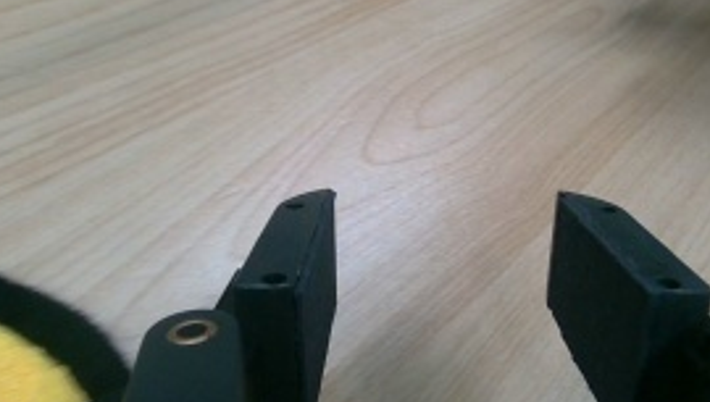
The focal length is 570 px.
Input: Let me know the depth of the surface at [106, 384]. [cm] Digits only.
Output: 10.6
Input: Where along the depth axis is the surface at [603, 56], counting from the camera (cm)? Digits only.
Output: 19.6
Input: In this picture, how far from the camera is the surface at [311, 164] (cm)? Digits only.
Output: 15.3
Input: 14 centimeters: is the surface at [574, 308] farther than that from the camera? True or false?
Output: false
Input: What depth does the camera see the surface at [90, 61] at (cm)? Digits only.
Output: 16.8
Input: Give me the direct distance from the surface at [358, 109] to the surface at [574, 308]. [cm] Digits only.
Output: 9.7
